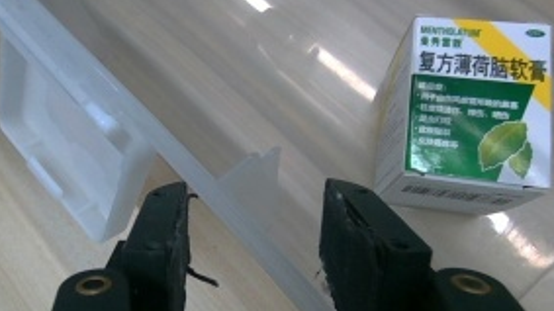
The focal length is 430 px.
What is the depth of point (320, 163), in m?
0.196
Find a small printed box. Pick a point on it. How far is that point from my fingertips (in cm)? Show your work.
Where the fingertips would meet: pixel (252, 214), depth ≈ 11.2 cm
Small printed box: pixel (462, 98), depth ≈ 14.5 cm
Ahead = object depth - fingertip depth = 14.5 - 11.2 = 3.3 cm
Right of the fingertips ≈ 7.5 cm
Down from the fingertips ≈ -3.8 cm
Distance = sqrt(ahead^2 + right^2 + down^2) = sqrt(3.3^2 + 7.5^2 + (-3.8)^2) = 9.0 cm
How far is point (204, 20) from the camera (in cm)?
22.3
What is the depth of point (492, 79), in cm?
14.6
